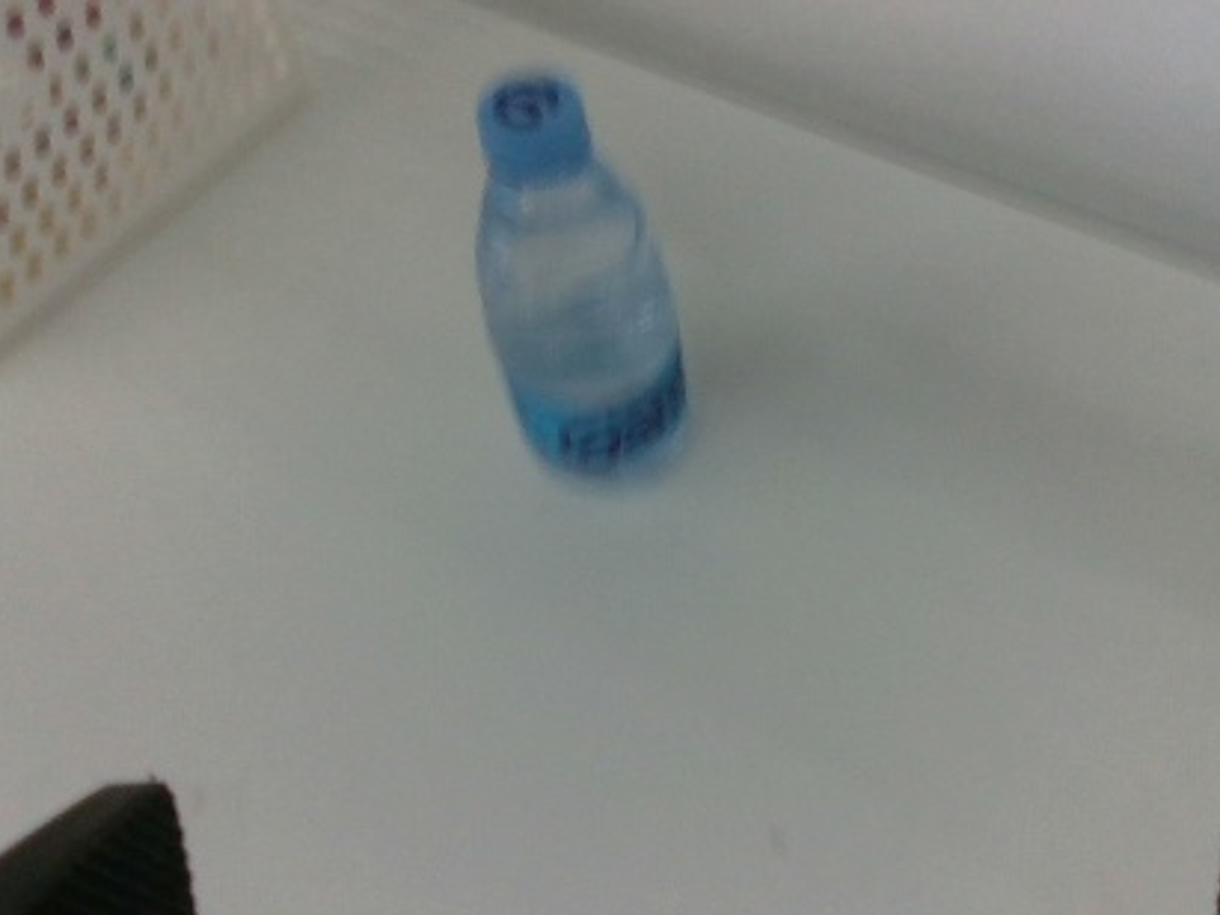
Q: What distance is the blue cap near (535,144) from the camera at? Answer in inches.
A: 14.7 inches
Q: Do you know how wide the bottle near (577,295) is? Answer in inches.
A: 2.3 inches
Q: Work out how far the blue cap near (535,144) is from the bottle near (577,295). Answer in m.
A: 0.055 metres
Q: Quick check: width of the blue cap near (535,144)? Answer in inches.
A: 1.1 inches
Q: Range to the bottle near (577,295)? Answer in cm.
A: 41.6 centimetres
